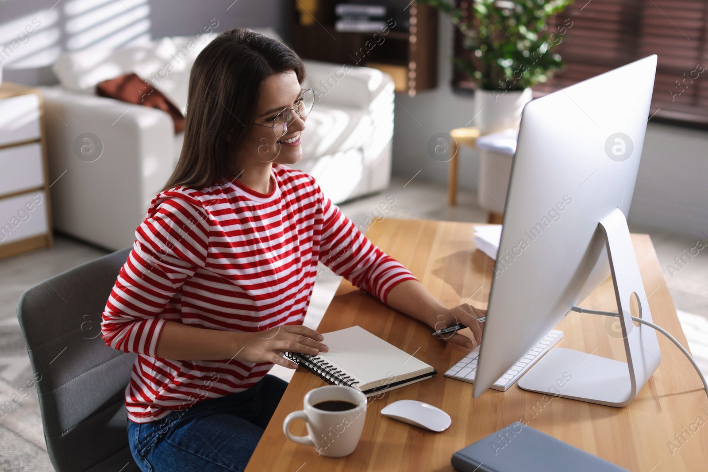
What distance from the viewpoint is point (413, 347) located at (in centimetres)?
105

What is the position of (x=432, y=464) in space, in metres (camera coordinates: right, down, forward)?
(0.09, 0.27, 0.78)

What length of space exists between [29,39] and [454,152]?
2305 millimetres

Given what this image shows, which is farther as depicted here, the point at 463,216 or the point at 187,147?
the point at 463,216

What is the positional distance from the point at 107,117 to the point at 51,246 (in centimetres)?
74

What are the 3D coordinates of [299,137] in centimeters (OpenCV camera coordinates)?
(-9, -17, 113)

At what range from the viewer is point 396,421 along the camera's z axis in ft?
2.82

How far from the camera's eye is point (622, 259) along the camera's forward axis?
2.98 feet

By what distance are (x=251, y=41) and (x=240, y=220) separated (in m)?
0.29

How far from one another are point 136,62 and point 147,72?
0.22 ft

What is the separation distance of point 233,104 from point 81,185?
7.28 feet

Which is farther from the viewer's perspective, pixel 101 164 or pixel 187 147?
pixel 101 164

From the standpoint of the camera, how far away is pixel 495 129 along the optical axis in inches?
135

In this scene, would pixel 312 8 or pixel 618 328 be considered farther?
pixel 312 8

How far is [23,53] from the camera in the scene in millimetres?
3172

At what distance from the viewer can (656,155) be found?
135 inches

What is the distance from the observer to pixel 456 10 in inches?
140

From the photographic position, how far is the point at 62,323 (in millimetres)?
1007

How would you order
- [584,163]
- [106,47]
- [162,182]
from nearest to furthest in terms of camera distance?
[584,163] < [162,182] < [106,47]

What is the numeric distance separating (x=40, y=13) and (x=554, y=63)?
101 inches

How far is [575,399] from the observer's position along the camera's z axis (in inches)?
36.8

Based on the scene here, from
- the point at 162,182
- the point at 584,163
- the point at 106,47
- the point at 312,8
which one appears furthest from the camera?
the point at 312,8

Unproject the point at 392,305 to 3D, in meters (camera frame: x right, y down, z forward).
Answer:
(0.07, 0.13, 1.18)
